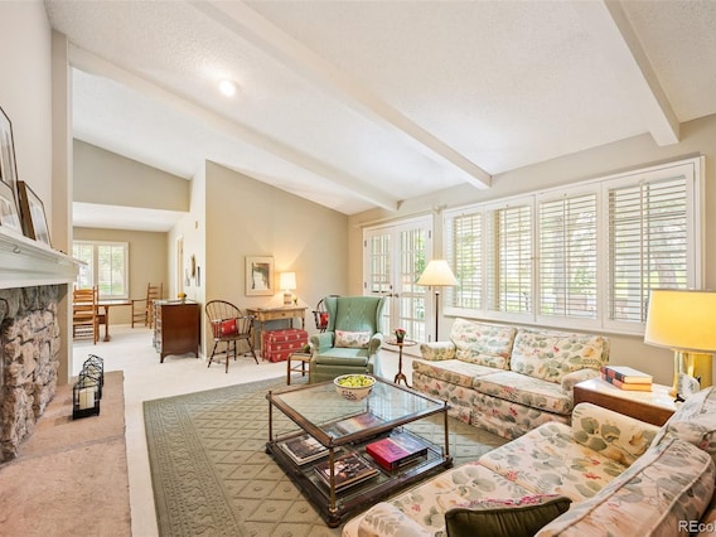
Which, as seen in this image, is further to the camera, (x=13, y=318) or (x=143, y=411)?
(x=143, y=411)

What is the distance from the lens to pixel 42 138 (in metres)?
2.83

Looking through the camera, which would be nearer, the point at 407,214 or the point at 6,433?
the point at 6,433

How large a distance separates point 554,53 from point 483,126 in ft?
3.02

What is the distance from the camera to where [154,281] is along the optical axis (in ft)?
27.9

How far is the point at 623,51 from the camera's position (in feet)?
6.85

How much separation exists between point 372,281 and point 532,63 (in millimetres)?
4071

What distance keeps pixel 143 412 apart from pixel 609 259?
441 cm

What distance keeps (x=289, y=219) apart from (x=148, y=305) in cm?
448

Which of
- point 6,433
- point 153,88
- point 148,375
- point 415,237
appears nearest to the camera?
point 6,433

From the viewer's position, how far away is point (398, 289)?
18.0 ft

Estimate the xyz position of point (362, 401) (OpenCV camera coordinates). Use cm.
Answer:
(3, 95, 253)

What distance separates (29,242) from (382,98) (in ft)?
8.56

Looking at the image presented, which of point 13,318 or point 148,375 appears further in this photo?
point 148,375

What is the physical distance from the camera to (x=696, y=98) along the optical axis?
255 centimetres

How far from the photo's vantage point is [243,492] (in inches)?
80.1

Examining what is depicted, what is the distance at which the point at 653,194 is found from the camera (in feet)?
9.70

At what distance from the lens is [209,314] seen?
513cm

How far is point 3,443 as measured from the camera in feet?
5.94

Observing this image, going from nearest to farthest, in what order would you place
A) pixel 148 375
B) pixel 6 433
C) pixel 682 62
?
1. pixel 6 433
2. pixel 682 62
3. pixel 148 375

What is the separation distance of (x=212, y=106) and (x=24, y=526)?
12.1 ft

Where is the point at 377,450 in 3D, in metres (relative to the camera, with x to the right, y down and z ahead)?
(0.12, 1.13, 2.20)

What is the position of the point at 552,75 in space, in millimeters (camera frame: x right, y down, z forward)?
(1367, -1360, 2496)
